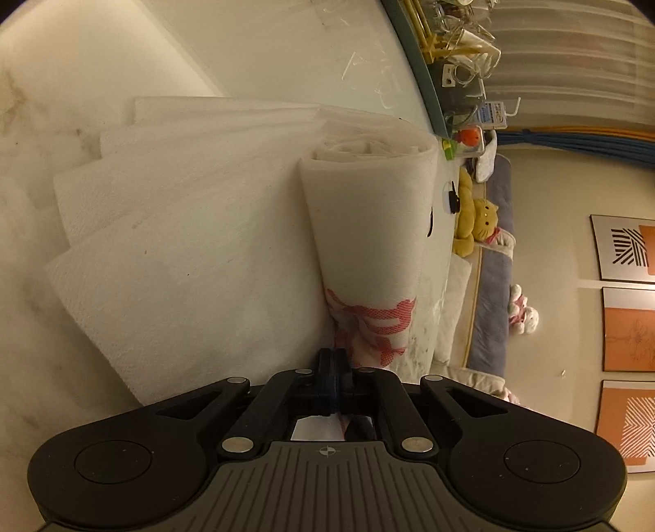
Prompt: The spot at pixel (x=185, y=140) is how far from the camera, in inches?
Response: 2.9

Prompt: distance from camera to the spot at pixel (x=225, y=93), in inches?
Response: 3.2

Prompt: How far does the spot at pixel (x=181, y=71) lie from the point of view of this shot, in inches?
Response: 2.6

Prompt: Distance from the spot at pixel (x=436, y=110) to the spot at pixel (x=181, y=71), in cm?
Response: 35.0

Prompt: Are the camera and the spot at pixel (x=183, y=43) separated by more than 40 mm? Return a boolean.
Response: true

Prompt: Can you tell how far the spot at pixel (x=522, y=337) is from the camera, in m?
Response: 1.441

